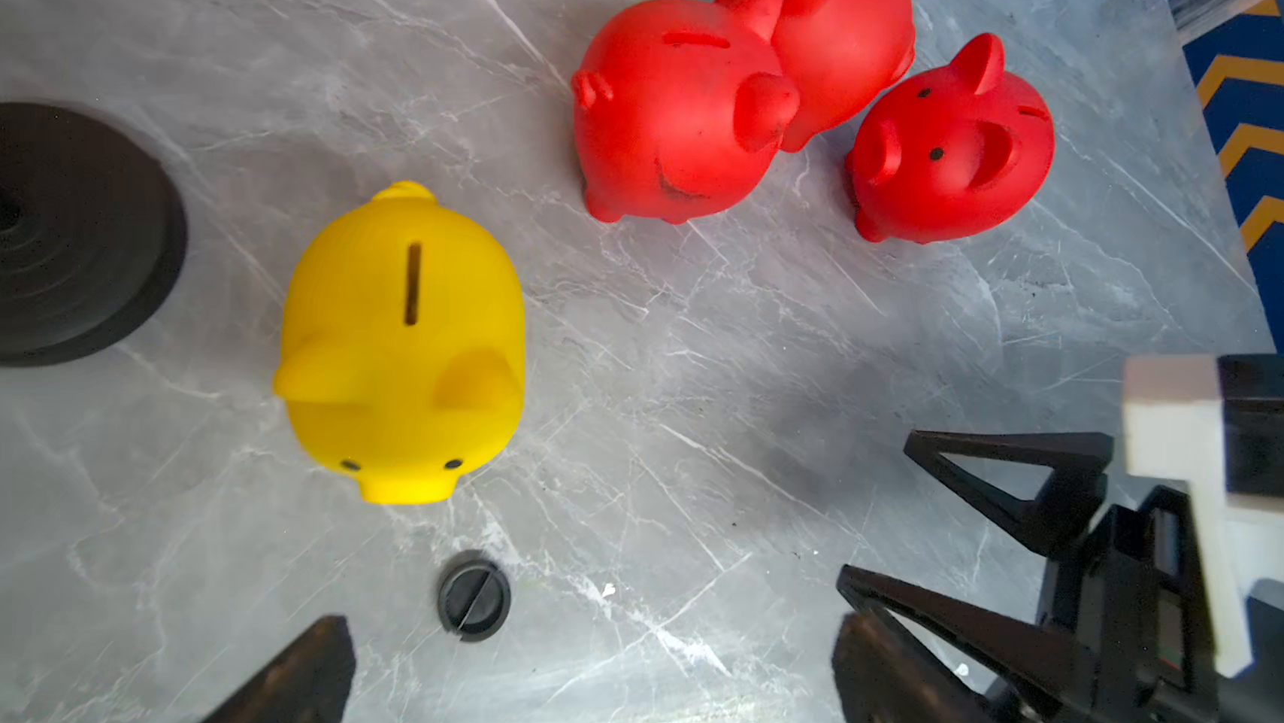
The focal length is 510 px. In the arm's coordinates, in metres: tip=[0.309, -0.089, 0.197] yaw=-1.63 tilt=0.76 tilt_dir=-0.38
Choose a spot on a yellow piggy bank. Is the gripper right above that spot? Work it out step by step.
Yellow piggy bank: at (400, 375)
Spot straight below the gripper: (498, 545)
Gap right in the picture ≈ -0.046 m
Gap up in the picture ≈ 0.062 m
Picture right, in the arm's axes = (cos(yaw), sin(yaw)) = (cos(-1.63), sin(-1.63)) = (-0.059, -0.998)
Picture up, in the arm's axes = (-sin(yaw), cos(yaw)) = (0.998, -0.059)
Move = gap right · picture right + gap up · picture up = -0.046 · (-0.059, -0.998) + 0.062 · (0.998, -0.059) = (0.065, 0.042) m
Target = tip + move = (0.309, -0.089) + (0.065, 0.042) = (0.374, -0.047) m
Distance to move = √(0.065² + 0.042²) = 0.077 m
Lined up (within 0.02 m)? 0.077 ≥ 0.02, so no
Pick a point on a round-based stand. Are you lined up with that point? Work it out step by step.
Round-based stand: at (39, 224)
Spot straight below the gripper: (498, 545)
Gap right in the picture ≈ -0.204 m
Gap up in the picture ≈ 0.132 m
Picture right, in the arm's axes = (cos(yaw), sin(yaw)) = (cos(-1.63), sin(-1.63)) = (-0.059, -0.998)
Picture up, in the arm's axes = (-sin(yaw), cos(yaw)) = (0.998, -0.059)
Move = gap right · picture right + gap up · picture up = -0.204 · (-0.059, -0.998) + 0.132 · (0.998, -0.059) = (0.144, 0.196) m
Target = tip + move = (0.309, -0.089) + (0.144, 0.196) = (0.453, 0.107) m
Distance to move = √(0.144² + 0.196²) = 0.243 m
Lined up (within 0.02 m)? 0.243 ≥ 0.02, so no
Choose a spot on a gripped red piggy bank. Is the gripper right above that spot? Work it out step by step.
Gripped red piggy bank: at (846, 17)
Spot straight below the gripper: (498, 545)
Gap right in the picture ≈ 0.171 m
Gap up in the picture ≈ 0.265 m
Picture right, in the arm's axes = (cos(yaw), sin(yaw)) = (cos(-1.63), sin(-1.63)) = (-0.059, -0.998)
Picture up, in the arm's axes = (-sin(yaw), cos(yaw)) = (0.998, -0.059)
Move = gap right · picture right + gap up · picture up = 0.171 · (-0.059, -0.998) + 0.265 · (0.998, -0.059) = (0.254, -0.186) m
Target = tip + move = (0.309, -0.089) + (0.254, -0.186) = (0.563, -0.275) m
Distance to move = √(0.254² + (-0.186)²) = 0.315 m
Lined up (within 0.02 m)? 0.315 ≥ 0.02, so no
